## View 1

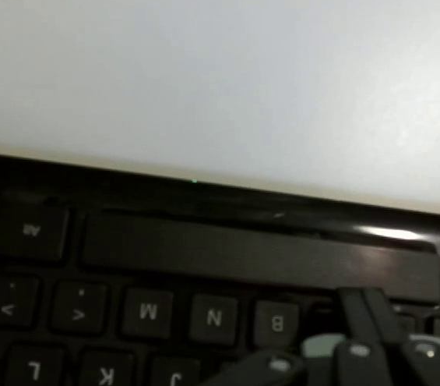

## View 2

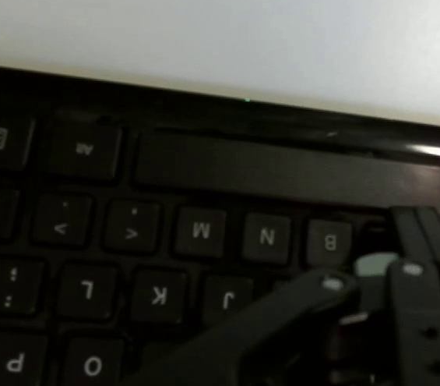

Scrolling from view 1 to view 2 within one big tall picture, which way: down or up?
Down
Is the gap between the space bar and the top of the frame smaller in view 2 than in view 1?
Yes
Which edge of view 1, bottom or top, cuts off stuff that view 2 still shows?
Bottom
